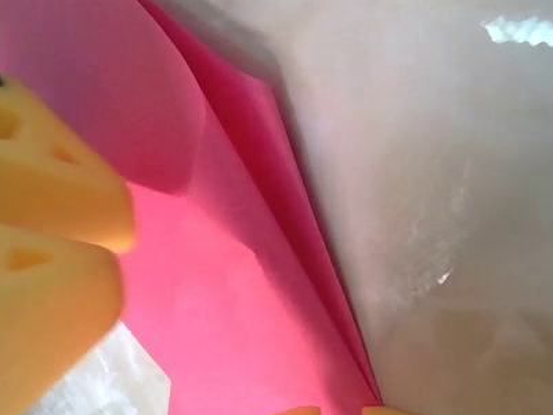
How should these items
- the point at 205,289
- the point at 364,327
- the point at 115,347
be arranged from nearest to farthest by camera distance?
the point at 364,327 → the point at 205,289 → the point at 115,347

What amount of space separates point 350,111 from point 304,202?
17mm

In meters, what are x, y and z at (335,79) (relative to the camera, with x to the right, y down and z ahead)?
(0.008, -0.017, 0.072)

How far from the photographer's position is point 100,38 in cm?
11.8

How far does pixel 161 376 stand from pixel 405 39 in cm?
13.0

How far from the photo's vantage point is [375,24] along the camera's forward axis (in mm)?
64

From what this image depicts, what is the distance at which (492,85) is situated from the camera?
5.5cm

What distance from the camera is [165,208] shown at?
117 mm

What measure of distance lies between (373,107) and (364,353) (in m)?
0.04

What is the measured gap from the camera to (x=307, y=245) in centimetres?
8.5

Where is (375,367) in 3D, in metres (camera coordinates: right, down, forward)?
(0.015, 0.025, 0.082)

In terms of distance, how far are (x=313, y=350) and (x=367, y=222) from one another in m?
0.03

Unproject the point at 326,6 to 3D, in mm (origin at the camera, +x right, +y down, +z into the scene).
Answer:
(7, -26, 70)

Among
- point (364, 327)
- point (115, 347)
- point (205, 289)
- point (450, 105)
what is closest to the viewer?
point (450, 105)

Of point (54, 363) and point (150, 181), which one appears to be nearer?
point (54, 363)

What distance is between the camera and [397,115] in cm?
6.6

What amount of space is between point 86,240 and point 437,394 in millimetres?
66

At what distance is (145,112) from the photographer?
4.43 inches

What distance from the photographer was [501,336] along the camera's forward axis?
2.45 inches

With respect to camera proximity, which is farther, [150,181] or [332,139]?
[150,181]

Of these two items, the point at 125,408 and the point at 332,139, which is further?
the point at 125,408

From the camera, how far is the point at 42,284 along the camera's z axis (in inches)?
3.14

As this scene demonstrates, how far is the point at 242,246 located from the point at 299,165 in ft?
0.07
